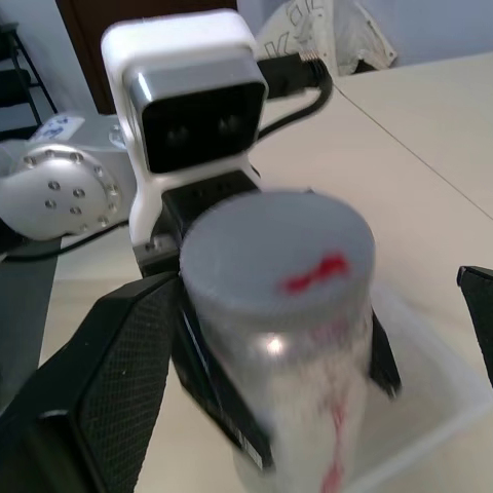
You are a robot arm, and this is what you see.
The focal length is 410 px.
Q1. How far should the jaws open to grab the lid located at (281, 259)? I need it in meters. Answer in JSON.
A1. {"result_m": 0.05}

